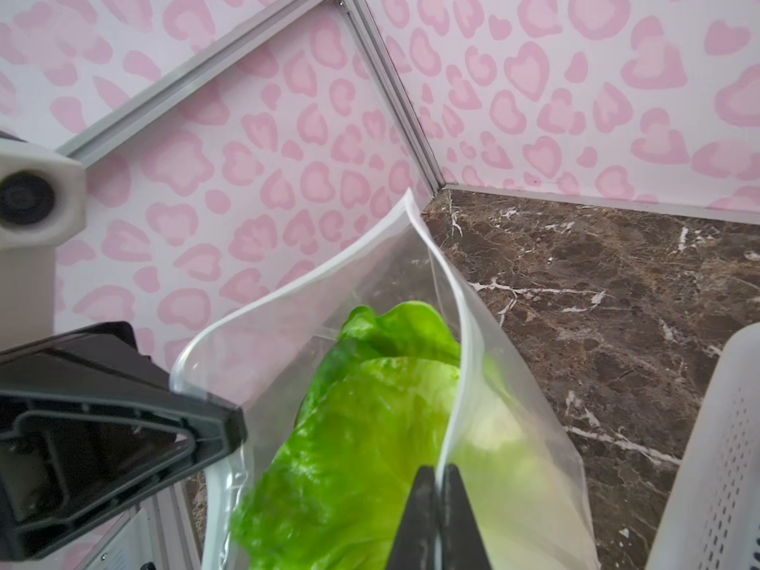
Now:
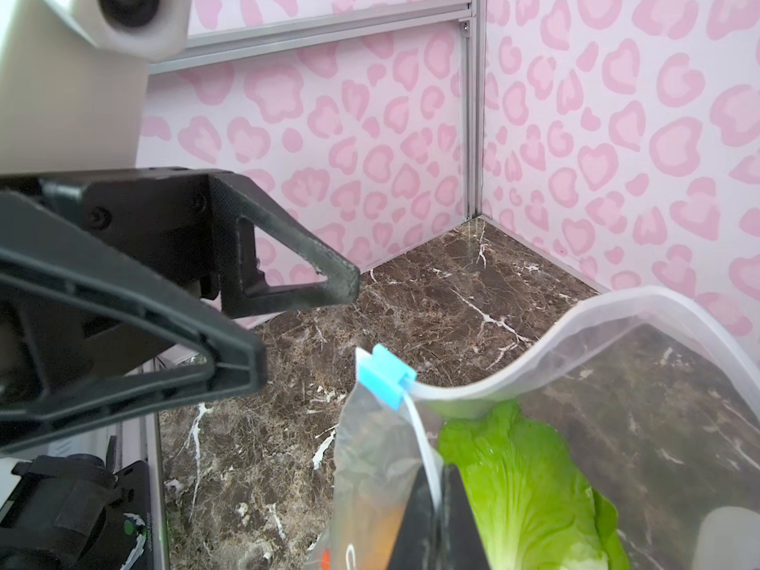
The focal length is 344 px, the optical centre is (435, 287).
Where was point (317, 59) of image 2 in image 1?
[204, 110]
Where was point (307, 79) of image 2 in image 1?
[202, 134]
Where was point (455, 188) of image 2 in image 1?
[408, 171]
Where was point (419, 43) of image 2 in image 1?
[302, 43]
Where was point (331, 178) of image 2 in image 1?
[275, 220]
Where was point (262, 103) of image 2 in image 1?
[169, 180]
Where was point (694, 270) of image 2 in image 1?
[677, 130]
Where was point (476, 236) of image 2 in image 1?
[445, 209]
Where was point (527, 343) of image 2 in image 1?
[526, 294]
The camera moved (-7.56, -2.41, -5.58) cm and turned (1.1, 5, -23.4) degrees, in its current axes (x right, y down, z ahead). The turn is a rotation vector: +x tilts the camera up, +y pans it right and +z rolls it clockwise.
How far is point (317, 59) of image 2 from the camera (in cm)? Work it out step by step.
Match in image 1: (204, 110)
Lens distortion: small, but non-square pixels can throw off triangulation
Depth ~ 55.2 cm
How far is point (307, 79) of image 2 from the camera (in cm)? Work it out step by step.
Match in image 1: (202, 134)
Lens distortion: small, but non-square pixels can throw off triangulation
Depth ~ 55.6 cm
